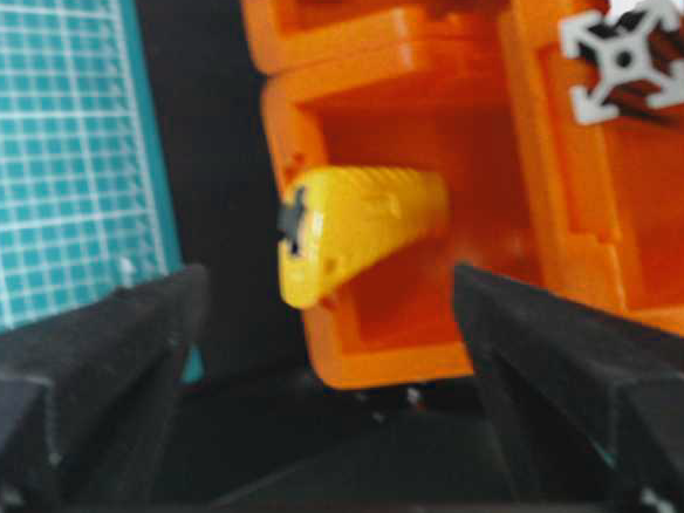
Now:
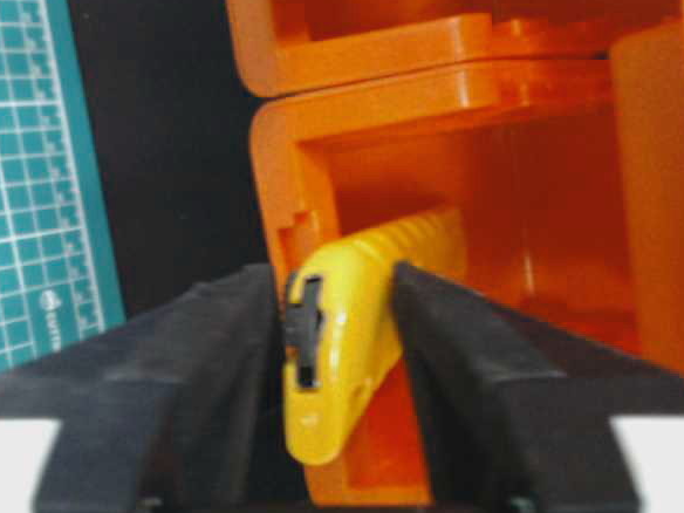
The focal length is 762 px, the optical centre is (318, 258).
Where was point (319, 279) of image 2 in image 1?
[304, 188]
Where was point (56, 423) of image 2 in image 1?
moved
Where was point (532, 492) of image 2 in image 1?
on the gripper
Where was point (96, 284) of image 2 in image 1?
[162, 255]
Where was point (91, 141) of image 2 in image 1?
[158, 143]
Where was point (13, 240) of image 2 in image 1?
[98, 218]
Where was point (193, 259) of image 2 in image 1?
[241, 240]
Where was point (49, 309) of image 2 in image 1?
[125, 273]
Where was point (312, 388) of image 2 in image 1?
[297, 256]
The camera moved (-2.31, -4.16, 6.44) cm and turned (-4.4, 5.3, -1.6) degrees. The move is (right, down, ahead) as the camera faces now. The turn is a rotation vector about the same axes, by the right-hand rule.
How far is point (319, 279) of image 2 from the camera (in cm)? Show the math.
In image 1: (304, 188)
Lens distortion: small
Without the rotation = (304, 188) rotated by (4.4, -5.3, 1.6) degrees = (235, 126)
Parallax in y = 126 - 279 = -153 px
Pixels from centre = 126 - 258 = -132 px
Depth = (focal length * move down - pixels from centre * move ahead) / parallax = (762 * (-4.16) - (-132) * 6.44) / (-153) = (-3169.92 - (-850.08)) / (-153) = -2319.84 / (-153) = 15.2 cm
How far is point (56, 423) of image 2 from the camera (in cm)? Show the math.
In image 1: it moved, so can't triangulate
Estimated depth ~ 7.9 cm
